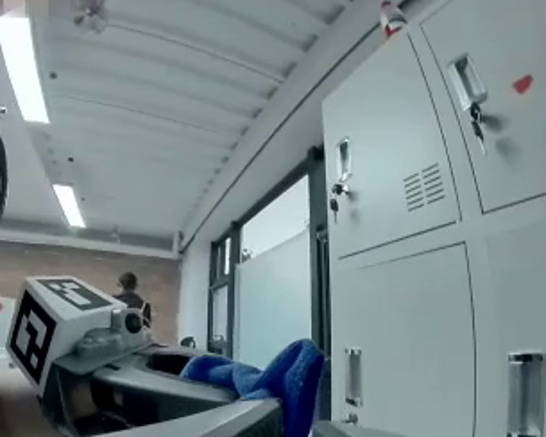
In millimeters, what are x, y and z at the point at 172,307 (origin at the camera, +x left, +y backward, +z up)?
(1613, -4031, -1346)

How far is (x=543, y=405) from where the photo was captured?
0.163 meters

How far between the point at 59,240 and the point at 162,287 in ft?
6.016

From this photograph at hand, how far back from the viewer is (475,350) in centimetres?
26.0

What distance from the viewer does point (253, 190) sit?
9.440 ft

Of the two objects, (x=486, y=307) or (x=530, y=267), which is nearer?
(x=530, y=267)

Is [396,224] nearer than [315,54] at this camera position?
Yes

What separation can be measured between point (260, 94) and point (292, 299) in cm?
162.9

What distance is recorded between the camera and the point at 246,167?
252.1 cm

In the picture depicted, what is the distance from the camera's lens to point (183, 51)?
172.2 cm

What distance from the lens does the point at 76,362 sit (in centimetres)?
14.9

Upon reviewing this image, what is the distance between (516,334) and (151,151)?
3024 mm

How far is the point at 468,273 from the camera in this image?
0.300m

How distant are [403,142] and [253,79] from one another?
69.89 inches

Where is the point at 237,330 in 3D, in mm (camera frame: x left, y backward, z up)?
(436, -2944, -1275)

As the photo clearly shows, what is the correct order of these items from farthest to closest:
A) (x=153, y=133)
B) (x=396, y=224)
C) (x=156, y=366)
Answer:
(x=153, y=133)
(x=396, y=224)
(x=156, y=366)

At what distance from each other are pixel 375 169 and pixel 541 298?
35.9cm

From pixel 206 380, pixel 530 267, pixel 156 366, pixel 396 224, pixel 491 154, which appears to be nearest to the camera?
pixel 206 380

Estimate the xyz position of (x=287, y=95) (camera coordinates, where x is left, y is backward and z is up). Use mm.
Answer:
(-90, -1915, 875)

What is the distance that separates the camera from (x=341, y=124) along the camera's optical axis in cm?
64.0

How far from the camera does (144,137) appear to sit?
2.502m

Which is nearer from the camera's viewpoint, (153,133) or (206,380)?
(206,380)

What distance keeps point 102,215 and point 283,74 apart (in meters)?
3.578
